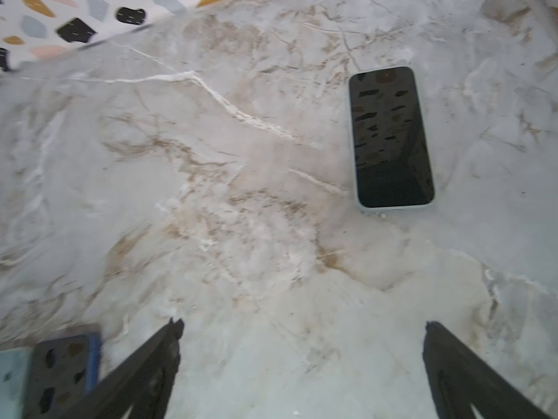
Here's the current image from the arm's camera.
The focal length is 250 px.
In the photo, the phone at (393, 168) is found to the right of the gripper.
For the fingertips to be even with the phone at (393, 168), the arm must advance 165 mm.
